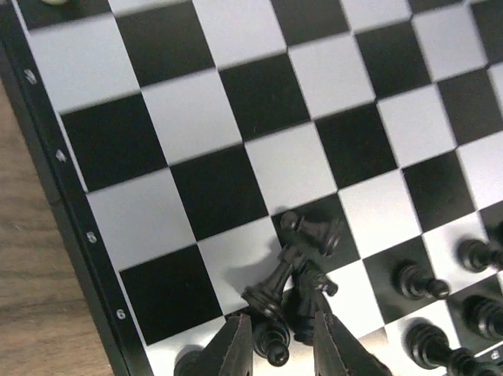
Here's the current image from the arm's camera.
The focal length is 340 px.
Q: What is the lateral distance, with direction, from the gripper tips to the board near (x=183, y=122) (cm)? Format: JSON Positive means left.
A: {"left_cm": 4.1}
